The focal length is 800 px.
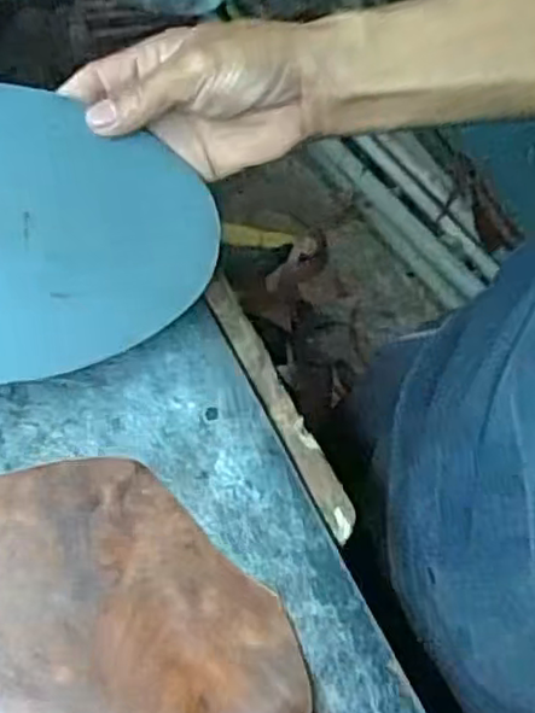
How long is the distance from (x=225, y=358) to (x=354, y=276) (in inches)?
46.12

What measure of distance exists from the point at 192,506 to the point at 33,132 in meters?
0.22

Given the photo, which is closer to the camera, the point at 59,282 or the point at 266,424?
the point at 59,282

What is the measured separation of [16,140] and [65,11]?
141.5cm

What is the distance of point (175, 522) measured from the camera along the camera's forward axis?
0.43 metres

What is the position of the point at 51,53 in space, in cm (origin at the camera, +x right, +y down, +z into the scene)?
(-46.4, -64.1, 169.8)

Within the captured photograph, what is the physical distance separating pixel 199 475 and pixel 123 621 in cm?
9.1

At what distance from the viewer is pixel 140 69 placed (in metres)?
0.42

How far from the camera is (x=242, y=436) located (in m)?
0.46

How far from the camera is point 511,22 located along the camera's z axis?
416mm

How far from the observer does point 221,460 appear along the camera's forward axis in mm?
451

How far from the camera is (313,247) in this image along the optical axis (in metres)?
1.62

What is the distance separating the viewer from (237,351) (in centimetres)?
48.1

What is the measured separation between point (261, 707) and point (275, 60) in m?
0.33

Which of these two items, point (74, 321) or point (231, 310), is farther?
point (231, 310)

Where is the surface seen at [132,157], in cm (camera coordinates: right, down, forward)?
(-7.5, -10.7, 43.5)

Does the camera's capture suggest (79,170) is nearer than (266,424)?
Yes

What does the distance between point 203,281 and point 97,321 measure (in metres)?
0.06

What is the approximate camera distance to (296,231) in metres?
1.62

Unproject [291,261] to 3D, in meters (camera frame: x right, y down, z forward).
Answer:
(0.038, -0.181, 1.595)

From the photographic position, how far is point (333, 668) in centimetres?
41.8
